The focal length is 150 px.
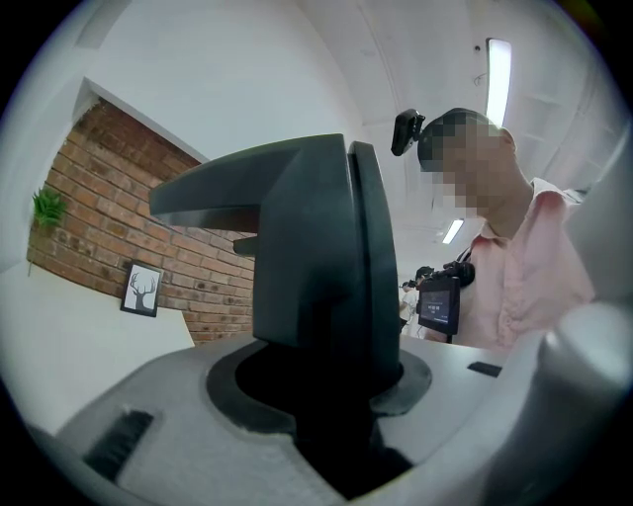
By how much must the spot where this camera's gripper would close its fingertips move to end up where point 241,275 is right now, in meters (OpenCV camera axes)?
(-0.465, 0.097, 0.731)

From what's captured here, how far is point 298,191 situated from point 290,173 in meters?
0.014

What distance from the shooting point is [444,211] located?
224.5 centimetres

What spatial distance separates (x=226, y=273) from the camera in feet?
2.471

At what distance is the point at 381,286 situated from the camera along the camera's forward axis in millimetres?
64

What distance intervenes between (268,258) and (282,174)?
4.9 centimetres

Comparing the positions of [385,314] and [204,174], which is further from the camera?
[204,174]

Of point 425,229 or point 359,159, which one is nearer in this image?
point 359,159

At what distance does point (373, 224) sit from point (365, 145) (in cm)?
5.4

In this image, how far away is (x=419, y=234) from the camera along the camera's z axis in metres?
3.178

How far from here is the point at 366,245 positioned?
2.71 inches

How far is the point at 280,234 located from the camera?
0.243 feet

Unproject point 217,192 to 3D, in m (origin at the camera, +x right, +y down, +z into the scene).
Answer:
(-0.072, -0.042, 0.091)

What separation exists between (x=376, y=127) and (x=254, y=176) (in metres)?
2.281

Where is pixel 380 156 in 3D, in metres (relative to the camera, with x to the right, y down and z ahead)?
(0.959, -1.433, 1.948)

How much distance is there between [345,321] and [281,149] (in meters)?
0.106

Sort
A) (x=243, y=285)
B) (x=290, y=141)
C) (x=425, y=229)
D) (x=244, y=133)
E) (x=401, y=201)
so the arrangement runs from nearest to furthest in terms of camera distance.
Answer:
(x=290, y=141), (x=244, y=133), (x=243, y=285), (x=401, y=201), (x=425, y=229)

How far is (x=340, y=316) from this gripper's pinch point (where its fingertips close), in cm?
5.3

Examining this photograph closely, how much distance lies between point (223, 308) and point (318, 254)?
0.944m

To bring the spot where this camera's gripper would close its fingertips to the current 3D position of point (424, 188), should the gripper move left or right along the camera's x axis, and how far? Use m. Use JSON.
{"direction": "right", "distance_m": 1.787}

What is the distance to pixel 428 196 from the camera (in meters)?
2.162

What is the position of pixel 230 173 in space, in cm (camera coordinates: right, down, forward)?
(-6.2, -5.5, 9.1)

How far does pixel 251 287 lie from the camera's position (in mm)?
906

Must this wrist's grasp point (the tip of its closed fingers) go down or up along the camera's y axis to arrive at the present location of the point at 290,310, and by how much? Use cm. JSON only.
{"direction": "up", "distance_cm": 2.5}

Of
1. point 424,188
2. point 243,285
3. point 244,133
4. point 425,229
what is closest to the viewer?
point 244,133

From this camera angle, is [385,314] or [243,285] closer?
[385,314]

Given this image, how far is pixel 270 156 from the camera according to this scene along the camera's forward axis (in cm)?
8.5
